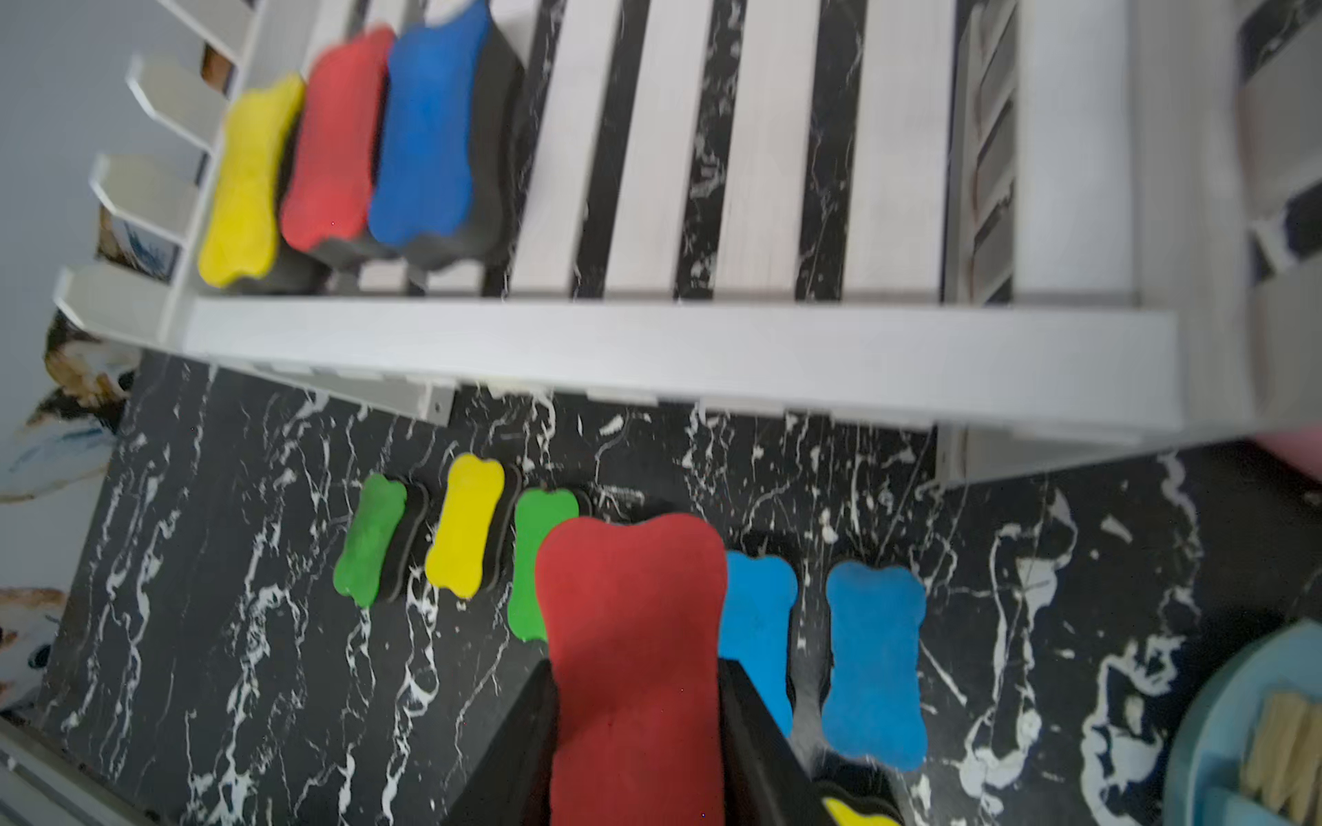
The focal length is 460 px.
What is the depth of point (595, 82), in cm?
14.7
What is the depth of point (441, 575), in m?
0.264
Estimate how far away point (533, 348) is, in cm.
12.5
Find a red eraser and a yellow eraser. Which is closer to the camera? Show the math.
Red eraser: at (631, 586), depth ≈ 8.6 cm
Yellow eraser: at (241, 248), depth ≈ 15.4 cm
Comparison: 8.6 < 15.4
Closer: red eraser
